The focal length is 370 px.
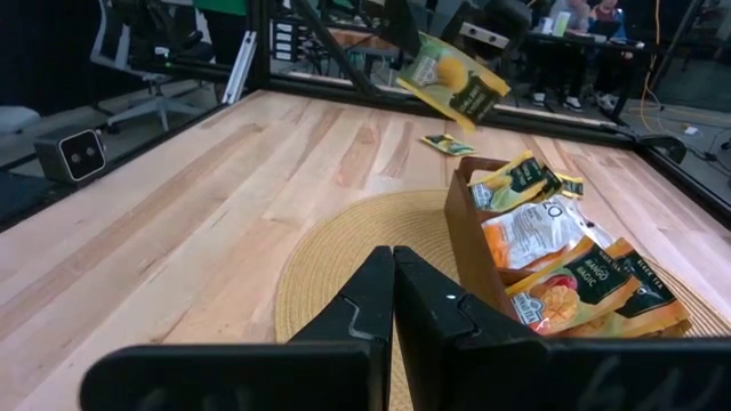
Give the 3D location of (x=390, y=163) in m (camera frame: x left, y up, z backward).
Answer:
(-0.036, 0.055, -0.515)

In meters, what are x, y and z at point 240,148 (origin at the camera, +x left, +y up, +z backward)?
(0.168, 0.074, -0.506)

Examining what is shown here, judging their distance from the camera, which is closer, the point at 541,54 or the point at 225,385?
the point at 225,385

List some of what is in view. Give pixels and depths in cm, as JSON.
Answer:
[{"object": "orange packet", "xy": [568, 289], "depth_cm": 20.8}]

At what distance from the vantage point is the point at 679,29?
357.0 centimetres

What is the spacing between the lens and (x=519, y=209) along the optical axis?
12.83 inches

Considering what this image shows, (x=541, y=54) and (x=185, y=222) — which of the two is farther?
(x=541, y=54)

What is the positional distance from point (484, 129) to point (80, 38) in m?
3.02

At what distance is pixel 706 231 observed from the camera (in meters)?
0.45

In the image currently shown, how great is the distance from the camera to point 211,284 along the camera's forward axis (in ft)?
0.95

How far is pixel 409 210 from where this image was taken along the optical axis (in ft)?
1.36

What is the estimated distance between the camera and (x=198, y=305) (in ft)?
0.89

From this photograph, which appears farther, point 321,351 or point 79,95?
point 79,95

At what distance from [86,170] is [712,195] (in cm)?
76.9

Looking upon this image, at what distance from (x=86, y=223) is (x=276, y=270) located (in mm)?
186

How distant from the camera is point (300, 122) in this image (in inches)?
24.18

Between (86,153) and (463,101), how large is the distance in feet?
1.22

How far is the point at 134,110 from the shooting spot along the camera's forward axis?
2612 millimetres
